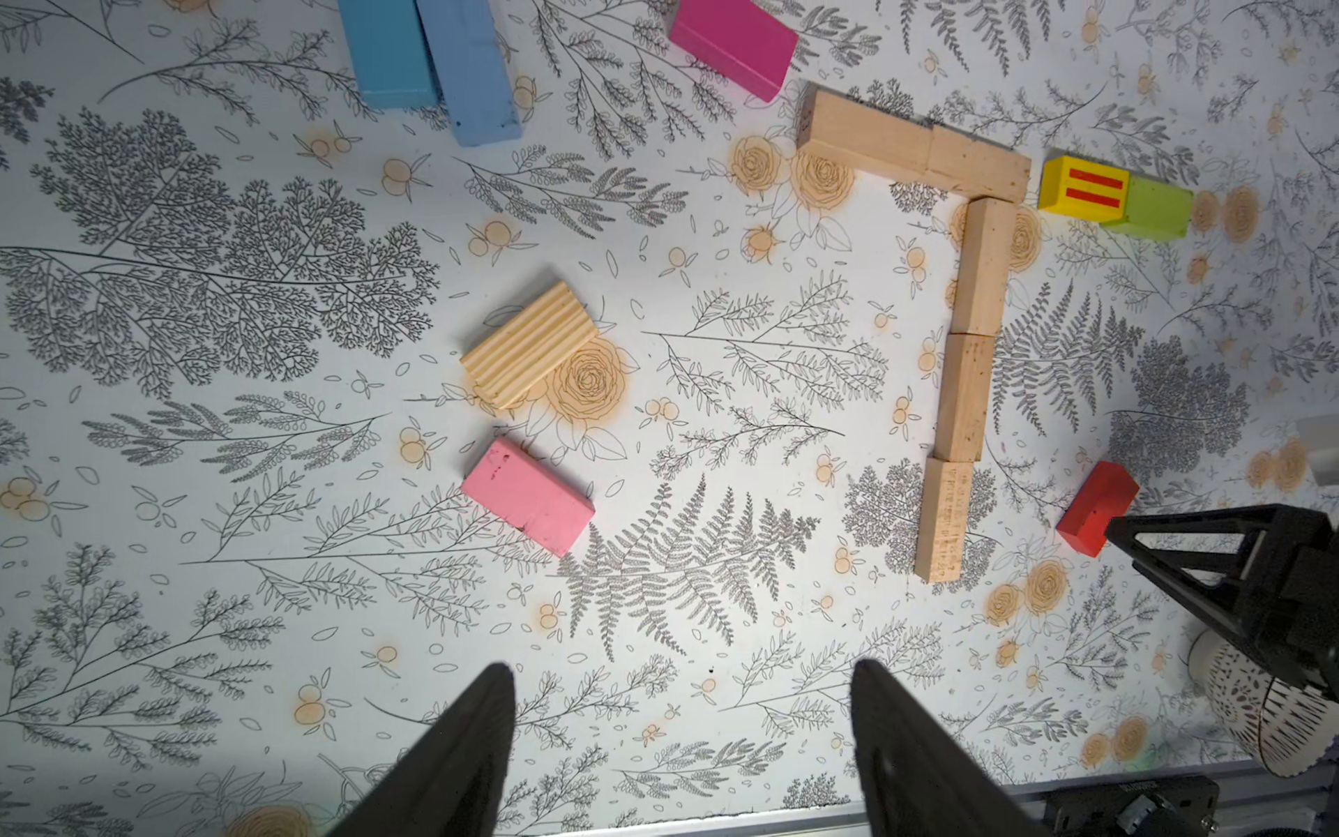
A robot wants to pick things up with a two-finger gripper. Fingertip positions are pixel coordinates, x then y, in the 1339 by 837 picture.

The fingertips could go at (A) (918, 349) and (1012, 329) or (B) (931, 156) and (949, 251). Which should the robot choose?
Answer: A

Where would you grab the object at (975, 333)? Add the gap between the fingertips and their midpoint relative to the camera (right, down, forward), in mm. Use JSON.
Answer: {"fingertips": [[925, 325], [1005, 345]], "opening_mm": 65, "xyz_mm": [185, -48, 299]}

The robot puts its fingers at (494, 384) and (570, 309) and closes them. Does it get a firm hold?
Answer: No

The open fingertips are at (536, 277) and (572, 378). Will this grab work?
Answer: Yes

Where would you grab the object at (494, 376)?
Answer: [[497, 301], [565, 389]]

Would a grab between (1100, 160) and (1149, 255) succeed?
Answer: No

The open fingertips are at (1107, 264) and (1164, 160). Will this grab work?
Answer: Yes

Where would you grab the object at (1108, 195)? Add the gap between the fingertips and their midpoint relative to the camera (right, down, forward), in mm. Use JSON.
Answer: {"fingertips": [[1101, 246], [1117, 163]], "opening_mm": 51, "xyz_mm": [292, -133, 316]}

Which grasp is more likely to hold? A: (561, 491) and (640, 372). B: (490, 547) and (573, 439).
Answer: B

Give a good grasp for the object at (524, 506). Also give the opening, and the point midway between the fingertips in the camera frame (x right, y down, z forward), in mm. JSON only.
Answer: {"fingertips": [[499, 536], [563, 450]], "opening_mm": 52, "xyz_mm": [-74, 37, 242]}

